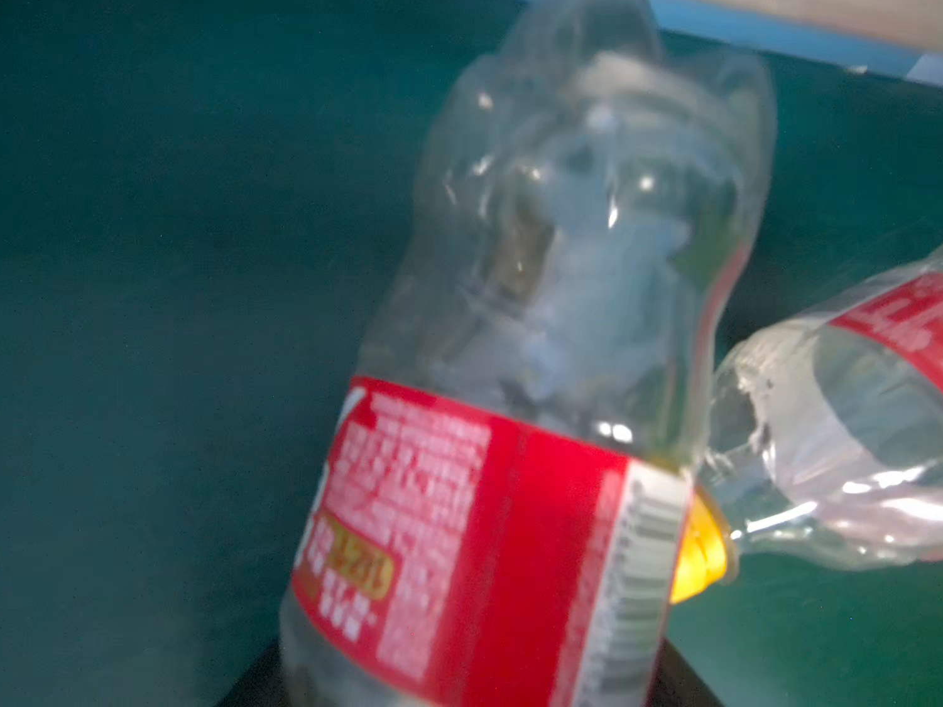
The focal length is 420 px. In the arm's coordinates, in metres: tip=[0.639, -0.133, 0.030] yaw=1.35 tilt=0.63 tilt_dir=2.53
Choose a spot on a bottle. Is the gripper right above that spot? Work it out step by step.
Bottle: at (896, 407)
Spot straight below the gripper: (452, 574)
Error right in the picture ~ 0.085 m
Error up in the picture ~ 0.038 m
Picture right, in the arm's axes = (cos(yaw), sin(yaw)) = (cos(1.35), sin(1.35)) = (0.219, 0.976)
Picture up, in the arm's axes = (-sin(yaw), cos(yaw)) = (-0.976, 0.219)
Move = error right * picture right + error up * picture up = 0.085 * (0.219, 0.976) + 0.038 * (-0.976, 0.219) = (-0.018, 0.091) m
Target = tip + move = (0.639, -0.133) + (-0.018, 0.091) = (0.621, -0.042) m
Distance to move = sqrt((-0.018)**2 + 0.091**2) = 0.093 m
Lined up (within 0.02 m)? 0.093 >= 0.02, so no
